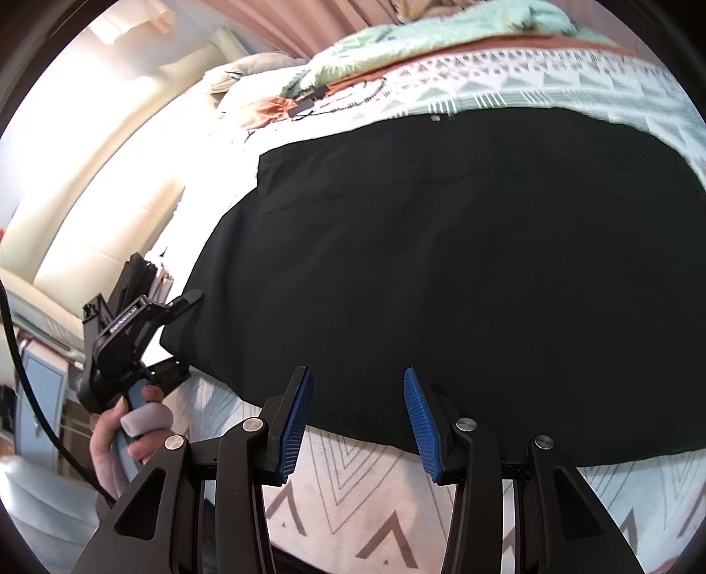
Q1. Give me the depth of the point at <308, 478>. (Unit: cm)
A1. around 16.2cm

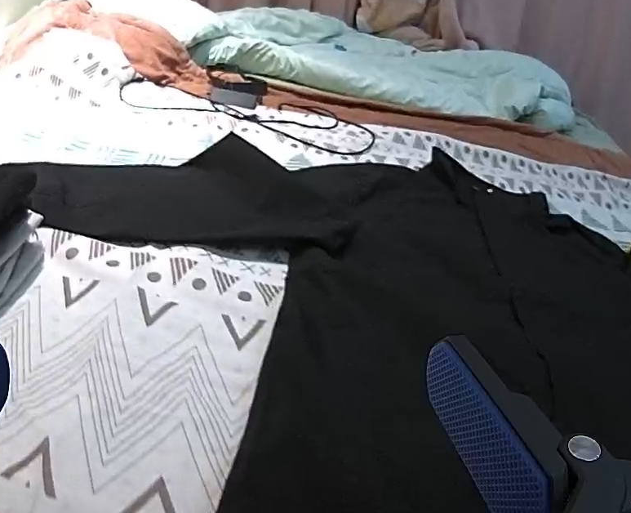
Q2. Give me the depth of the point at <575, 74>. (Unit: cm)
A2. around 161.2cm

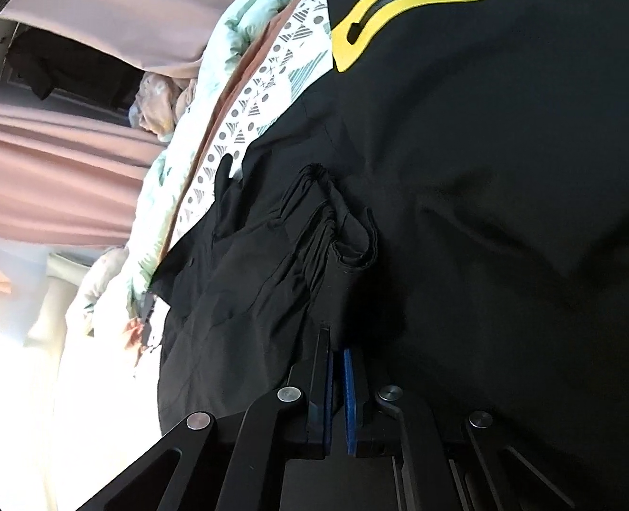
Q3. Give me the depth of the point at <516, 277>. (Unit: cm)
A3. around 7.3cm

